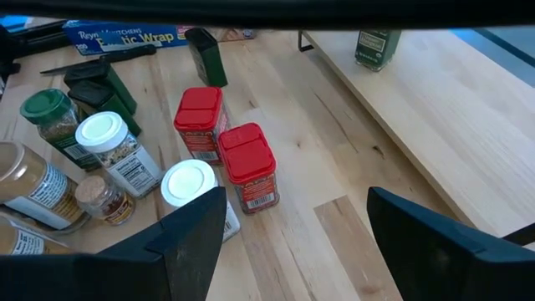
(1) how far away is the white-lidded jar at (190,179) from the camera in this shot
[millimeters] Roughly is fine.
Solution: 221 mm
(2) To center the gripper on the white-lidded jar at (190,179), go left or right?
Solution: left
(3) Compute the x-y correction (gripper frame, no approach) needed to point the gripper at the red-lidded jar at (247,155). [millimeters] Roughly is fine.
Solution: 35 mm to the left; 40 mm down
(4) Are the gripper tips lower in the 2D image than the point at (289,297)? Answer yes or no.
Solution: no
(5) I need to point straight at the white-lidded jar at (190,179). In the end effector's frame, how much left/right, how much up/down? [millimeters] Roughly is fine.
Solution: 78 mm to the left; 43 mm down
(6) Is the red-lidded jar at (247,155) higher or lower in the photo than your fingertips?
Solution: higher
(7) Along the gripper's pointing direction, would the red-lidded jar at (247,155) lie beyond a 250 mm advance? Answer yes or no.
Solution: no
